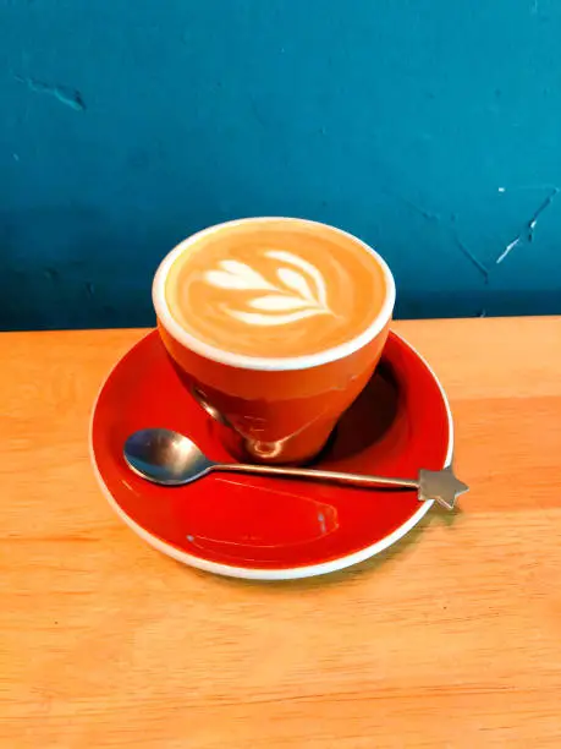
Please verify whether the lens is less than 700 mm from the cup rim at (267, 361). Reply YES or NO.
YES

Please tell me the depth of the spoon bowl at (165, 457) as seen from the camera. Answer in mm.
394

Length of the straight line joining the metal spoon at (194, 465) and the spoon bowl at (165, 457), in mm?
12

Distance of the coffee cup at (273, 328) relative to the red saucer at (264, 503), in mm?
68

What's the distance from my viewpoint to the coffee cup at (273, 328), in mm?
375

